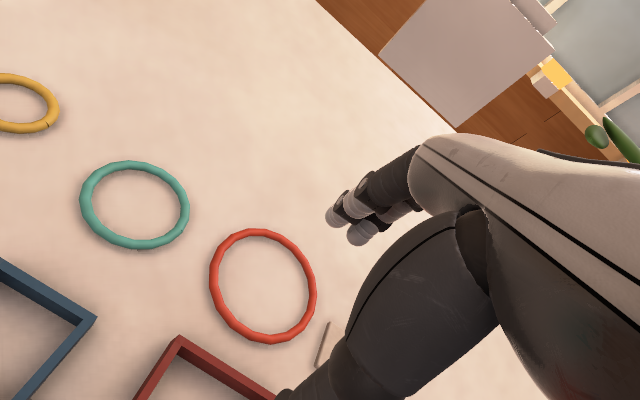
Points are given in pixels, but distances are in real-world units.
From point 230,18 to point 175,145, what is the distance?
0.298 metres

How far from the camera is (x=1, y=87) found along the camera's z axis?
31.7 cm

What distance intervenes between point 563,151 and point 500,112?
18.03 inches

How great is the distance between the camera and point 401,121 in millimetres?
756

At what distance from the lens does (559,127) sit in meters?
2.133

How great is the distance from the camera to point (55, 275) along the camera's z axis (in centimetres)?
26.9

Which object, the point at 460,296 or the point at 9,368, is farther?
the point at 9,368

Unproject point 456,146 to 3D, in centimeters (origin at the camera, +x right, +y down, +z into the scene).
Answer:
(4.0, -1.6, 10.8)

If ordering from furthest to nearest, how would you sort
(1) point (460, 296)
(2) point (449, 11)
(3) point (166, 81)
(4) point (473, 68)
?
(4) point (473, 68) → (2) point (449, 11) → (3) point (166, 81) → (1) point (460, 296)

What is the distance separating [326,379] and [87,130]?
345mm

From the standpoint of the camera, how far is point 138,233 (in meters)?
0.321

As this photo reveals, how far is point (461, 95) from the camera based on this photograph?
1.368m

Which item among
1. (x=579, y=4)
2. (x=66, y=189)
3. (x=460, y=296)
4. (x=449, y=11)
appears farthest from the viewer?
(x=579, y=4)

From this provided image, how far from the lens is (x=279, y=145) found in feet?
1.613

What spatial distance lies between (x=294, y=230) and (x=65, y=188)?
0.738 feet

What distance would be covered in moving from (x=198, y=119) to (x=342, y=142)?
9.31 inches

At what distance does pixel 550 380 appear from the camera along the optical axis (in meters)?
0.061

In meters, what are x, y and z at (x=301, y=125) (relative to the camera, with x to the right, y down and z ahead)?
(-0.027, -0.111, 0.544)

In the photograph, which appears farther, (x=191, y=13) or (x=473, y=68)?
(x=473, y=68)

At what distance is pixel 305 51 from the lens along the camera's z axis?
0.670 m

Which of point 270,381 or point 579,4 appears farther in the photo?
point 579,4

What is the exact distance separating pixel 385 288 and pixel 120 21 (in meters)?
0.494

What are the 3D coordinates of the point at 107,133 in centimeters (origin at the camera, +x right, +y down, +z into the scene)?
(-20.5, -6.4, 35.3)
